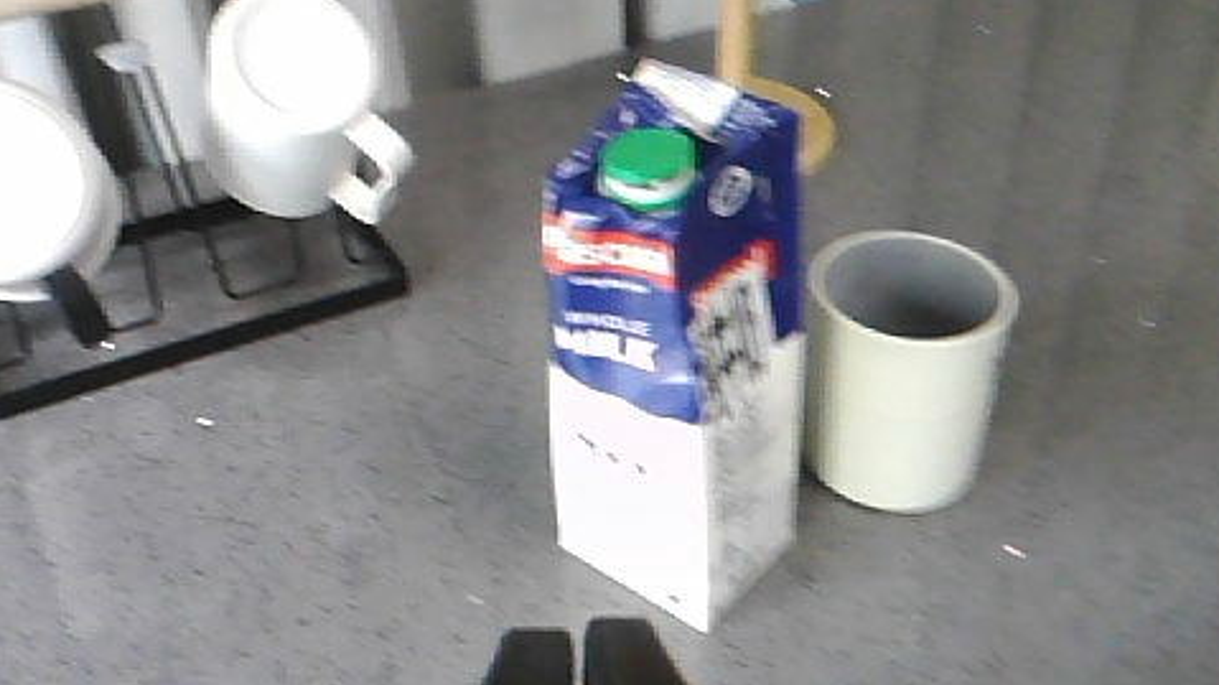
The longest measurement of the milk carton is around 22 cm.
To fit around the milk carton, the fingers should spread 9 cm.
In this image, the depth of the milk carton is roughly 41 cm.
